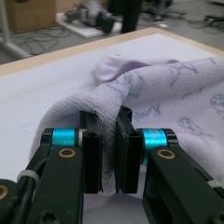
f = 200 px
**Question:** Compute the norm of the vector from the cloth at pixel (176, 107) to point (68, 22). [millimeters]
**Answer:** About 2528 millimeters

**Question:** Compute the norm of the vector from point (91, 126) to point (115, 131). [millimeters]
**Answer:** About 14 millimeters

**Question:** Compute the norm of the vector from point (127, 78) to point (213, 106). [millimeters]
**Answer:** About 79 millimeters

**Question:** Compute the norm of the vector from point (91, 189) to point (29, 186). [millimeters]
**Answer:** About 34 millimeters

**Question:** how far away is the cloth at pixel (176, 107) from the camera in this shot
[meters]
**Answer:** About 0.173 meters

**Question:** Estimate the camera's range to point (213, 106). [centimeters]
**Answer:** About 18.1 centimeters

